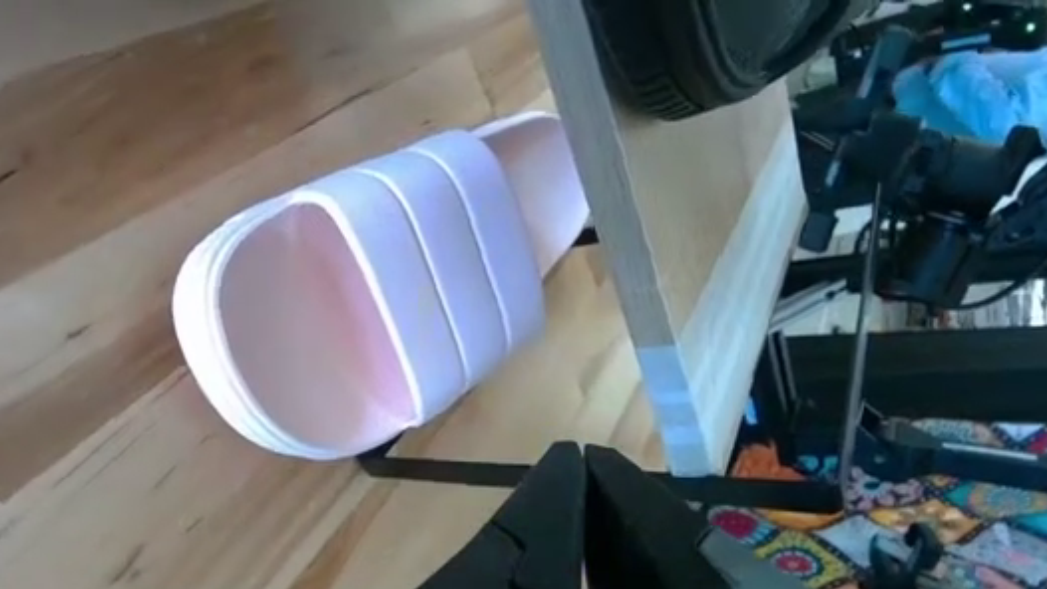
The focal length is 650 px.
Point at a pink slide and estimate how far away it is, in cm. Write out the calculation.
Position in the image: (470, 207)
Endpoints: (344, 170), (443, 409)
Span in the image = sqrt((443 - 344)^2 + (409 - 170)^2) = 259 px
True span: about 8.8 cm
Distance = focal length * true span / span in the image = 650 * 8.8 / 259 = 22.1 cm
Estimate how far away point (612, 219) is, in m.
0.146
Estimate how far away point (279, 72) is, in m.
0.236
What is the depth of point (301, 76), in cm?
24.3
